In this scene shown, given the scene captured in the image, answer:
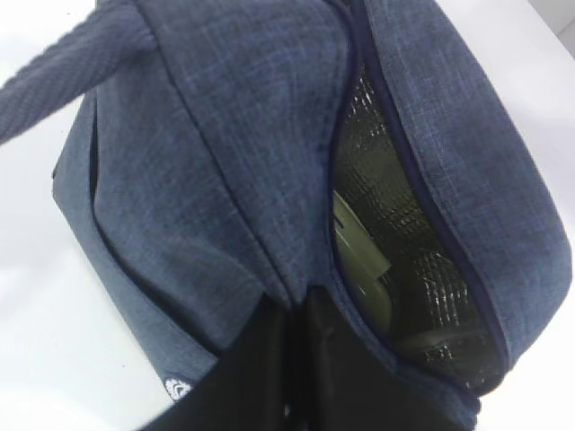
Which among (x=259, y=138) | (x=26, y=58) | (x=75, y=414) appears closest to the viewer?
(x=259, y=138)

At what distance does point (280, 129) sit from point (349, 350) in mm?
52

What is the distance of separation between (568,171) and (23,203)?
1.827 feet

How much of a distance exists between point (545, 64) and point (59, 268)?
0.649 meters

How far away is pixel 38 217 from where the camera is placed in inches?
12.14

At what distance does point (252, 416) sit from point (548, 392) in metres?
0.412

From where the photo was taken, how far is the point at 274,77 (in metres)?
0.106

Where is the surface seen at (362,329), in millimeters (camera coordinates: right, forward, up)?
(23, 133, -39)

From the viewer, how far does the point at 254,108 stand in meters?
0.104

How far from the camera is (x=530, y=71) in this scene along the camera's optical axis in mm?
600

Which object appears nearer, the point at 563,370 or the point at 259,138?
the point at 259,138

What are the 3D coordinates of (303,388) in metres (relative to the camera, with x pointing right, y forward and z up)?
(0.003, 0.095, -0.040)

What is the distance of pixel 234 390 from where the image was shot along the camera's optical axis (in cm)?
7.1

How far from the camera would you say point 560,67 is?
628mm

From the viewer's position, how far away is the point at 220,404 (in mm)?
67

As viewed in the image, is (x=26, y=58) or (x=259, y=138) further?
(x=26, y=58)

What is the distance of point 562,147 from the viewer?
543 millimetres

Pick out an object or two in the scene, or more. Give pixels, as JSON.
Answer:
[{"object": "lunch box", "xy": [359, 260]}]
